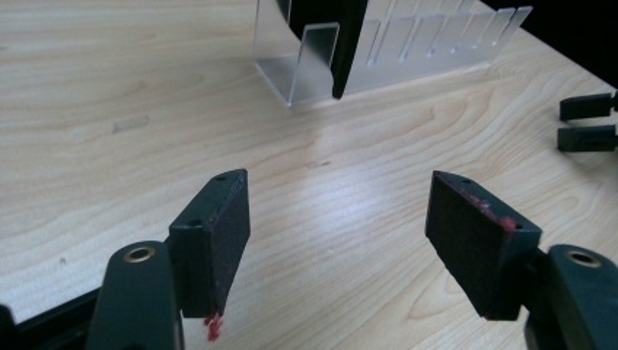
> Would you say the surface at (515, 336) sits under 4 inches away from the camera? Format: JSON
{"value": false}
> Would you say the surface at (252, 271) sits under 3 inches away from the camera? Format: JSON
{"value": false}
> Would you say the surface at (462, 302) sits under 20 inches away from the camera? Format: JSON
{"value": true}
